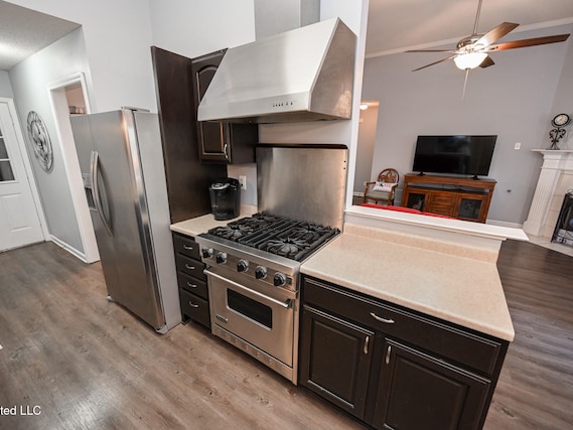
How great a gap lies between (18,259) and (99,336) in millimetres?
2532

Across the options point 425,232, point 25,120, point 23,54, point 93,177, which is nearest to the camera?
point 425,232

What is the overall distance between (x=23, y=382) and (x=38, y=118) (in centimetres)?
314

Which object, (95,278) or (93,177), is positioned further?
(95,278)

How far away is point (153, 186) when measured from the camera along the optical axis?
180 centimetres

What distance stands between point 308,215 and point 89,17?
2615mm

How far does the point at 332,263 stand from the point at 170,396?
4.41 feet

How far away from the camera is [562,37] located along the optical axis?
2.28 metres

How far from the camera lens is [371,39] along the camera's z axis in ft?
14.6

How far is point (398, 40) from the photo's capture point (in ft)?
14.8

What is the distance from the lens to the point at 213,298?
181 cm

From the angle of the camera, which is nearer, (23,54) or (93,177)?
(93,177)

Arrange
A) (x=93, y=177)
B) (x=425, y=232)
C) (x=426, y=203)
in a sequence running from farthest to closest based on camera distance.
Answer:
(x=426, y=203) > (x=93, y=177) > (x=425, y=232)

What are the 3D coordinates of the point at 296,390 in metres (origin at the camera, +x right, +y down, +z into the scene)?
(0.06, 1.14, 1.62)

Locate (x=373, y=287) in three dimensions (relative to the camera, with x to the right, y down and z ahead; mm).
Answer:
(382, 323, 1130)

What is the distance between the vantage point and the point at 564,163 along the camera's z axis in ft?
13.1

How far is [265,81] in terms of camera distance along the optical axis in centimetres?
129

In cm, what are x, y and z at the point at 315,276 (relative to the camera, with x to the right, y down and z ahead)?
(14, 31, 128)

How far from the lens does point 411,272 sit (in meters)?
1.29

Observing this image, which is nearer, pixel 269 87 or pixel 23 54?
pixel 269 87

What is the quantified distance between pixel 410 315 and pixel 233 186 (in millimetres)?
1527

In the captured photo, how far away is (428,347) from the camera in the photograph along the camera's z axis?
1048 millimetres

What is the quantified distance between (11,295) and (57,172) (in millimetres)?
1526
